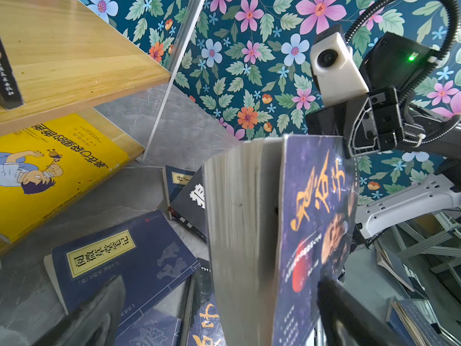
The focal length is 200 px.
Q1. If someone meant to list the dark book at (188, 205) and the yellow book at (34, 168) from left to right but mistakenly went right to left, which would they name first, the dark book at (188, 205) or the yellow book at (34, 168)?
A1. The dark book

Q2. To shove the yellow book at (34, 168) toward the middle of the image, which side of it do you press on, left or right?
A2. Left

